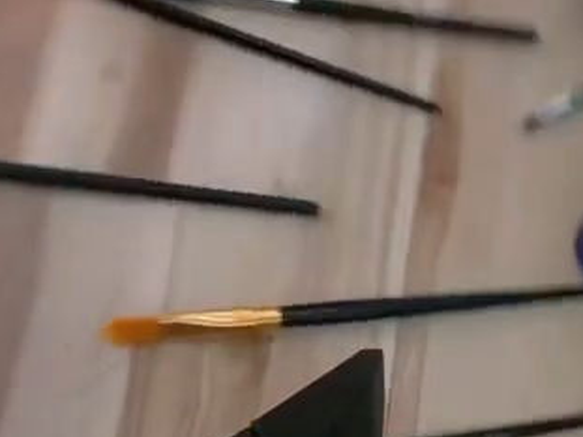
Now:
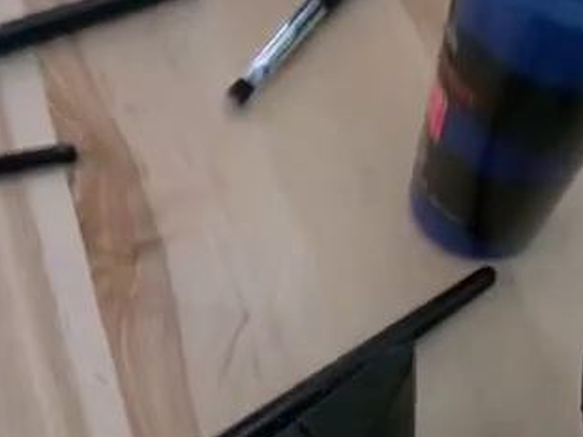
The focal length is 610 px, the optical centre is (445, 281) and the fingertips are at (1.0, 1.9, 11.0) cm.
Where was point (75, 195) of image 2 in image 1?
[427, 132]
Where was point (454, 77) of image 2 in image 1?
out of view
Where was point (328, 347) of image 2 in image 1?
[503, 280]
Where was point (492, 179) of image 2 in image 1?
out of view
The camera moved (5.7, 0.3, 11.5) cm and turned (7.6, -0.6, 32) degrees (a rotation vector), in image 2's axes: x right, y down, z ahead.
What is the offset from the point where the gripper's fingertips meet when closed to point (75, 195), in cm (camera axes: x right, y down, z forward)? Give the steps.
In image 1: (427, 132)
Lens distortion: small
Without the rotation = (427, 132) rotated by (-7.6, 0.6, -32) degrees = (381, 241)
Parallax in x = 381 - 75 = 306 px
Pixels from centre = 381 - 445 = -64 px
Depth = (focal length * move right - pixels from centre * move ahead) / parallax = (610 * 5.7 - (-64) * 11.5) / 306 = (3477 - (-736)) / 306 = 4213 / 306 = 13.8 cm
Right of the camera = (x - centre x) * depth / focal length = (75 - 445) * 13.8 / 610 = -8.4 cm
Down from the camera = (y - centre y) * depth / focal length = (195 - 281) * 13.8 / 610 = -1.9 cm
Offset = (right, down, depth) - fingertips = (-8.4, -1.9, 13.8) - (1.0, 1.9, 11.0) = (-9.4, -3.8, 2.8) cm
Between the fingers? no
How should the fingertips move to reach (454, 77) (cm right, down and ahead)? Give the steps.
In image 1: out of view, so can't triangulate
Depth by eye ≈ 9.7 cm
Right of the camera = (x - centre x) * depth / focal length = (454 - 445) * 9.7 / 610 = 0.1 cm
Down from the camera = (y - centre y) * depth / focal length = (77 - 281) * 9.7 / 610 = -3.2 cm
Offset = (right, down, depth) - fingertips = (0.1, -3.2, 9.7) - (1.0, 1.9, 11.0) = (-0.9, -5.1, -1.3) cm
Between the fingers? no
